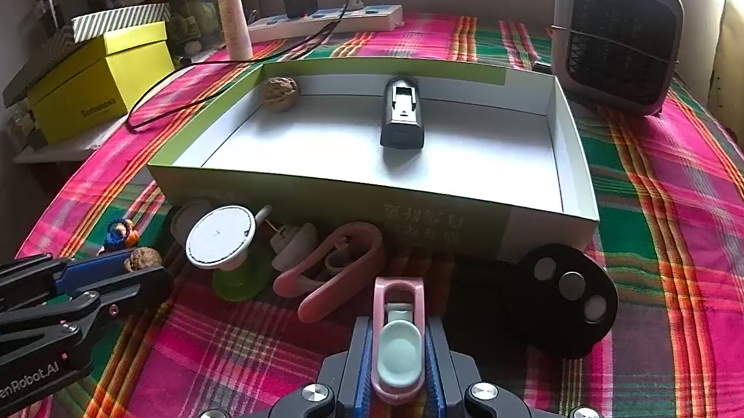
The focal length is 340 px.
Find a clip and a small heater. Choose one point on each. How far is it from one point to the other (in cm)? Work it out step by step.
Clip: pixel (397, 341), depth ≈ 10.5 cm
Small heater: pixel (616, 31), depth ≈ 18.6 cm
Offset in the image plane ≈ 27.0 cm
Depth offset = 18.6 - 10.5 = 8.1 cm
Straight-line distance = √(offset in the image plane² + depth offset²) = √(27.0² + 8.1²) = 28.2 cm
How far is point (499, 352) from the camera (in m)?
0.122
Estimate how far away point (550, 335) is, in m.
0.112
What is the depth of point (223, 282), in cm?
14.3
